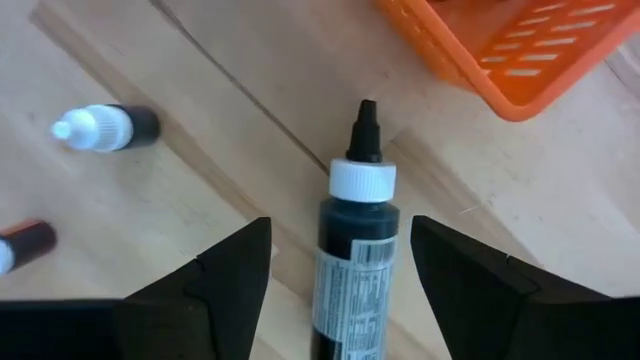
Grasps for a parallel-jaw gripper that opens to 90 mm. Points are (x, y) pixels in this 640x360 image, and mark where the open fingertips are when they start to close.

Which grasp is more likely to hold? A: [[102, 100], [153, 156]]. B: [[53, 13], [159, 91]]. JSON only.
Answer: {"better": "A", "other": "slips"}

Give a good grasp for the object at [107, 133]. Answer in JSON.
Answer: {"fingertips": [[122, 79], [137, 172]]}

